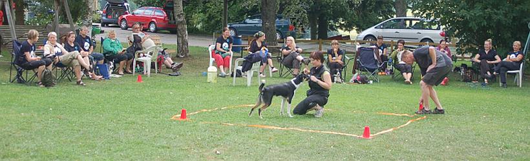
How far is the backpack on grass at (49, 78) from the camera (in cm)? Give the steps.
Opposite edges: (46, 68), (46, 87)
Physical size ≈ 33.3 cm
Size in pixels = 87 − 68 = 19 px
Focal length ≈ 680 px
Depth = focal length × physical size / size in pixels = 680 × 33.3 / 19 = 1191.8 cm
